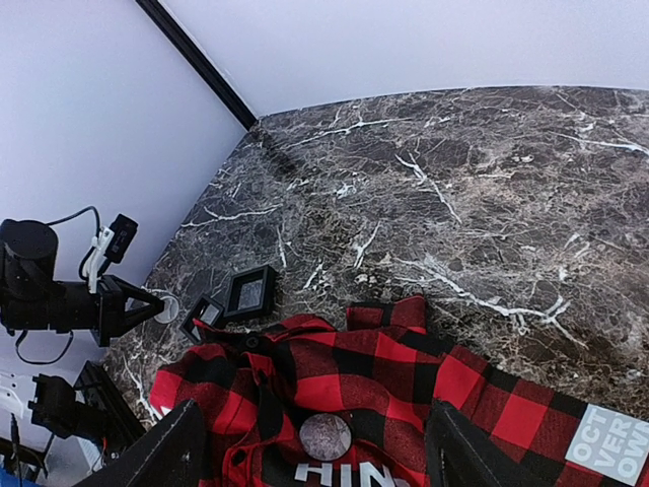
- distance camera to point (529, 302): 0.281 m
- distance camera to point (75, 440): 0.502 m
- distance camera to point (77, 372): 0.618 m
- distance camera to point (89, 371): 0.603 m
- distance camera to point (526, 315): 0.276 m
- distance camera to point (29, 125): 0.492 m
